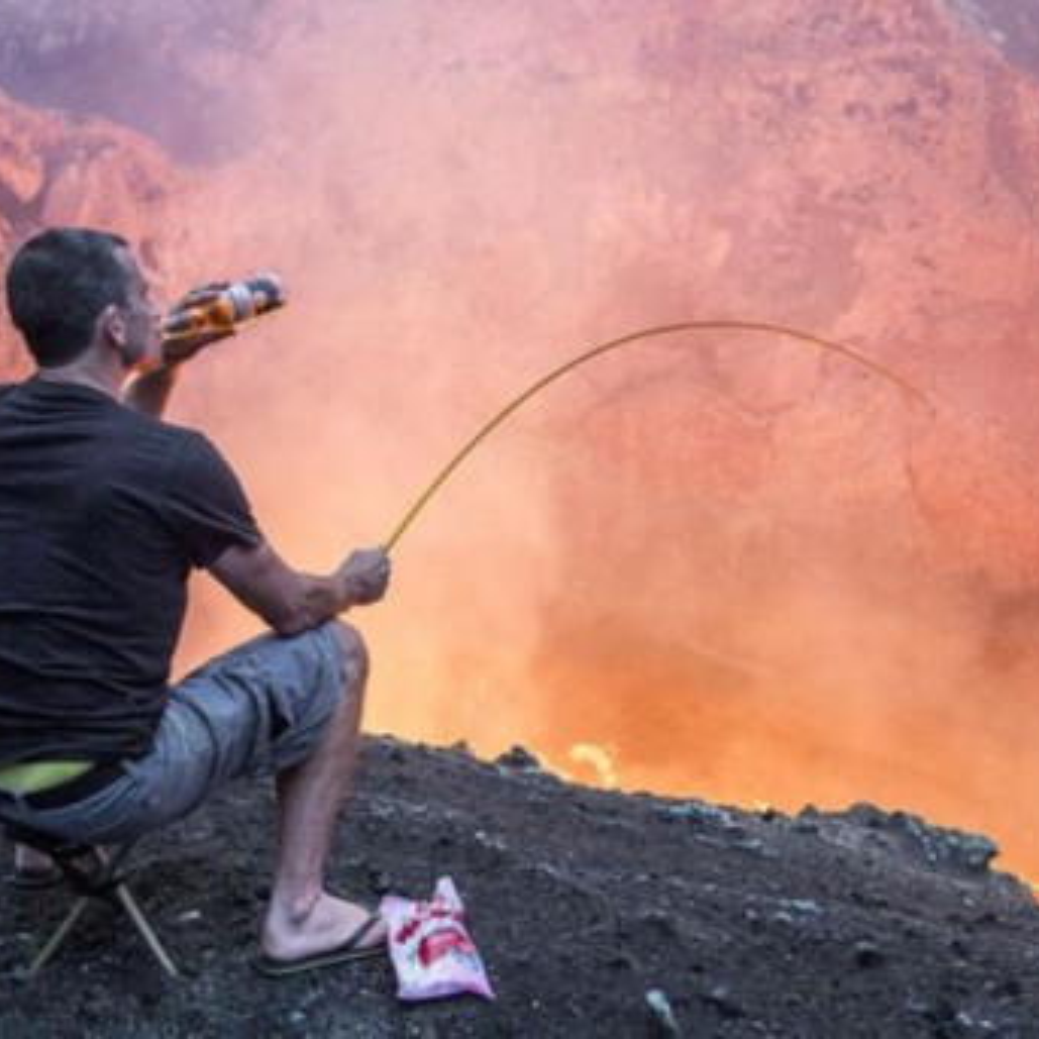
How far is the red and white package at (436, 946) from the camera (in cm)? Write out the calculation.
Edges: (443, 876), (484, 999)
Physical span: about 30.4 cm
Span in pixels = sqrt((484 - 443)^2 + (999 - 876)^2) = 130 px
Focal length: about 1370 px
Distance = focal length * physical span / span in pixels = 1370 * 30.4 / 130 = 320.4 cm
